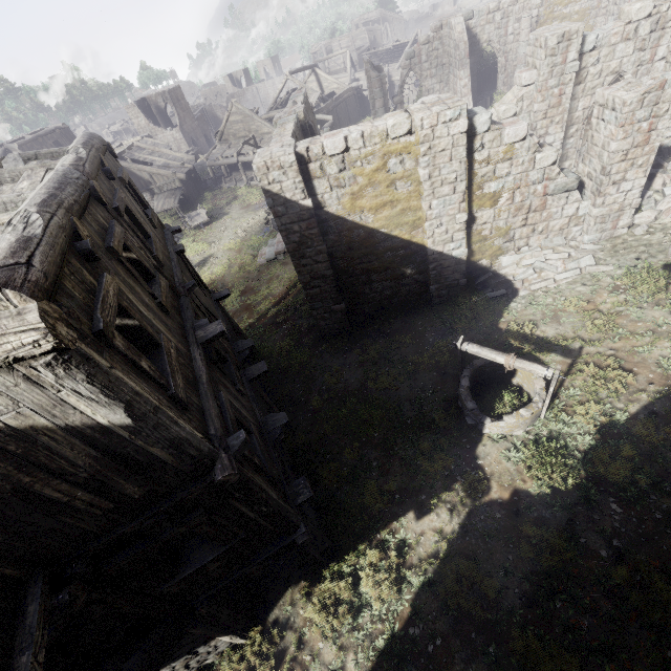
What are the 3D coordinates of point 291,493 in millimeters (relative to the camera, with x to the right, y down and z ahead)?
(-859, 3114, 6621)

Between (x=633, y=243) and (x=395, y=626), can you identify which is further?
(x=633, y=243)

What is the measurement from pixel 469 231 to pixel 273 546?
10.9 metres

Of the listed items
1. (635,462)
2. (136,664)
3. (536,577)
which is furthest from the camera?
(635,462)

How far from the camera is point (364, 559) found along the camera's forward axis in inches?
294

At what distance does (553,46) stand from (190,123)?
51717 mm

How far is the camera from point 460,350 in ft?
27.4

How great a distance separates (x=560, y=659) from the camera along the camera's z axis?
5230 millimetres

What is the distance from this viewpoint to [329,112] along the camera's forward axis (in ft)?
117

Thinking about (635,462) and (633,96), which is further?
(633,96)

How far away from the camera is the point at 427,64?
77.2 ft

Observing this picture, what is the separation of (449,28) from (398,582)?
29674mm

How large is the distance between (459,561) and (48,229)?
8.44 m

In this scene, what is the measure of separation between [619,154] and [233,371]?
1238 centimetres

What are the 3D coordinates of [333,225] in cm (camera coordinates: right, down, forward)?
(-5, -369, 1130)

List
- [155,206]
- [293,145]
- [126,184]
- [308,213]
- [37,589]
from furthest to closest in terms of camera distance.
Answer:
1. [155,206]
2. [308,213]
3. [293,145]
4. [126,184]
5. [37,589]

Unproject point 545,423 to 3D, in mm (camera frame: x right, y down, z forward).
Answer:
(5110, 2128, 8156)

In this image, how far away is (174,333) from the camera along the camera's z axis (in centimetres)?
573

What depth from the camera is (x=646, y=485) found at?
643cm

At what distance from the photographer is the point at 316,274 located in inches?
485

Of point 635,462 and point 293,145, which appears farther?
point 293,145

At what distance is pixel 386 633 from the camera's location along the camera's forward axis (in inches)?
250

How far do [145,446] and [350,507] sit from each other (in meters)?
5.90
